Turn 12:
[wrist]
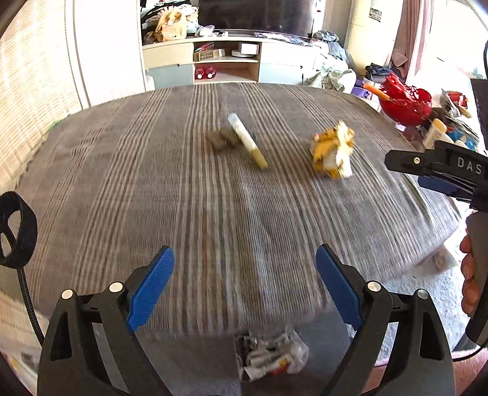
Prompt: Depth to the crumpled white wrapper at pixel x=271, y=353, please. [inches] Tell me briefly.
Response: About 5 inches.

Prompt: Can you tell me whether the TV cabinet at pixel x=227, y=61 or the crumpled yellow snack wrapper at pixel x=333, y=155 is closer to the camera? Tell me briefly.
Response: The nearer one is the crumpled yellow snack wrapper.

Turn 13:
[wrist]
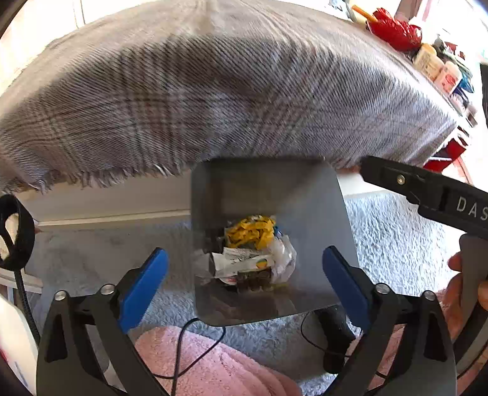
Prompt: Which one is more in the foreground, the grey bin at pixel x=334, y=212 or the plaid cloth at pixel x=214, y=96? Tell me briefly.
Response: That's the plaid cloth.

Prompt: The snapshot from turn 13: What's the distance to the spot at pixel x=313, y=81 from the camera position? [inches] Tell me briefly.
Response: 5 inches, roughly.

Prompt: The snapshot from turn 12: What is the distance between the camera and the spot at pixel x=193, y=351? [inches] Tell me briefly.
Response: That's 5 inches.

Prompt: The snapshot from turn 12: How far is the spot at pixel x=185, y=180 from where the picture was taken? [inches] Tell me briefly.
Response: I'd estimate 9 inches.

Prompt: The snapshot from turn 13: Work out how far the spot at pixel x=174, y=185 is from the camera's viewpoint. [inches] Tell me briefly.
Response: I'd say 12 inches.

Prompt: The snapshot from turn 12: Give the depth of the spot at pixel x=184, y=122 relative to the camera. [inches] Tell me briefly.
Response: The depth is 12 inches.

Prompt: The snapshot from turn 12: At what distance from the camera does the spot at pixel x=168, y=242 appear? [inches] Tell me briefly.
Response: Roughly 7 inches.

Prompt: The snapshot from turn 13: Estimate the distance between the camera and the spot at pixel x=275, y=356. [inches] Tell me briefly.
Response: Around 13 inches.

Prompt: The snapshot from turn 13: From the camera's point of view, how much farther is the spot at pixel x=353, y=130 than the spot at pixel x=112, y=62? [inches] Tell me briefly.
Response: by 5 inches

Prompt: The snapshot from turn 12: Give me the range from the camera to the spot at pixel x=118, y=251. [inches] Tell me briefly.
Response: That's 6 inches.

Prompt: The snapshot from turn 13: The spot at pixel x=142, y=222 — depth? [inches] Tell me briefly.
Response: Somewhere near 15 inches.

